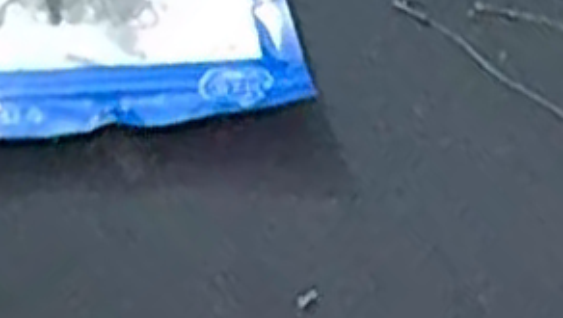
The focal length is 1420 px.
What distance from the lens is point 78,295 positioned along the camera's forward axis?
295 mm

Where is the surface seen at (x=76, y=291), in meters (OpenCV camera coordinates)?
(-0.042, 0.027, 0.297)

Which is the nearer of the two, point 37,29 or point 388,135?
point 388,135

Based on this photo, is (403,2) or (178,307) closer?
(178,307)

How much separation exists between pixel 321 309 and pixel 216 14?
136 millimetres

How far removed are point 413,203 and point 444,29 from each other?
8.4 centimetres

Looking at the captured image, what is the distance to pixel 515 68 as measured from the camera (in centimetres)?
37.3

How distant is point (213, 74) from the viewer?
352 mm

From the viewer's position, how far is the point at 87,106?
1.133 feet

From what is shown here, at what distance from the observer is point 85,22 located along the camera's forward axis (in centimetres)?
38.8

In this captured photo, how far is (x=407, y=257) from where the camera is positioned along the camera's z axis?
306 mm

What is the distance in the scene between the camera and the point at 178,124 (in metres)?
0.340

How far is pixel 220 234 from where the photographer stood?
310 mm

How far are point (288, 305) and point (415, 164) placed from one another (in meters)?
0.054

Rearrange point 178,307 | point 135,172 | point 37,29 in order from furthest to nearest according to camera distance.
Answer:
point 37,29, point 135,172, point 178,307

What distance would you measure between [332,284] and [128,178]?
5.7cm

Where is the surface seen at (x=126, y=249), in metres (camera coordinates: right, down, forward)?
(-0.033, 0.019, 0.308)

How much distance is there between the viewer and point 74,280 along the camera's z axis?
0.299m

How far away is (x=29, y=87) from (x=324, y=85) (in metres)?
0.070

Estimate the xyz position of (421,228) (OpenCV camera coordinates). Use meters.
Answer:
(0.031, 0.015, 0.313)

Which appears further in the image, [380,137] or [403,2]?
[403,2]

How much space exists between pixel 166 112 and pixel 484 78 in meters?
0.084

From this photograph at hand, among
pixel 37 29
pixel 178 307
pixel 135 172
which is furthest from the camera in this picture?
pixel 37 29
